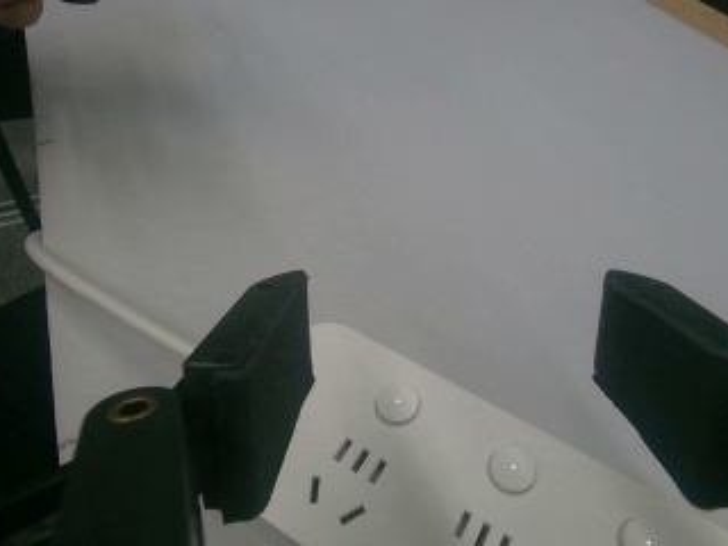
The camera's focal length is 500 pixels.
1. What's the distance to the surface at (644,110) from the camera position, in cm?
about 34.1 cm
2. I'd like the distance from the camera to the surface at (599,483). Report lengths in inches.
about 5.9 in
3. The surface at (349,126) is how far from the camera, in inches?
about 12.7 in
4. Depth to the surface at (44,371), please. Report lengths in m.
about 0.310 m
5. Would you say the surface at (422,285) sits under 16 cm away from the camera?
no
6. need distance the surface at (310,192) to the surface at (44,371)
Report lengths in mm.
about 195 mm
